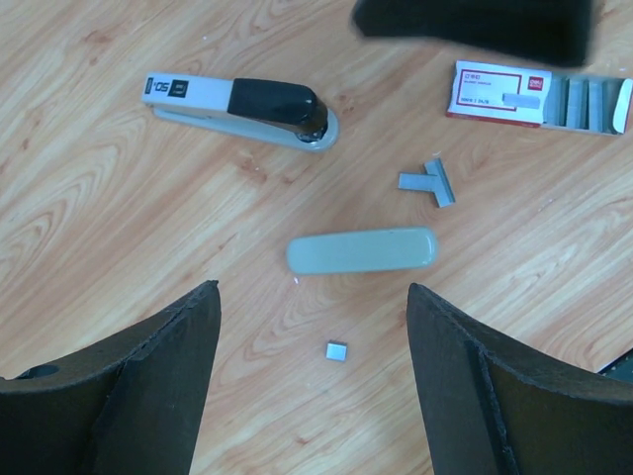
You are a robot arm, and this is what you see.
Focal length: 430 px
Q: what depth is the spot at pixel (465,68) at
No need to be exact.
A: Maybe 31 cm.
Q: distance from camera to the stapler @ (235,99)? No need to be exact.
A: Maybe 30 cm.
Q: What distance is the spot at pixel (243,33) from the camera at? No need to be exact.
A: It's 35 cm away.
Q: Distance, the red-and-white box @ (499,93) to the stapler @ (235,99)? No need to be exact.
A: Just about 19 cm.
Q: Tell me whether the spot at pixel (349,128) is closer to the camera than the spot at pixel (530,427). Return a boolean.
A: false
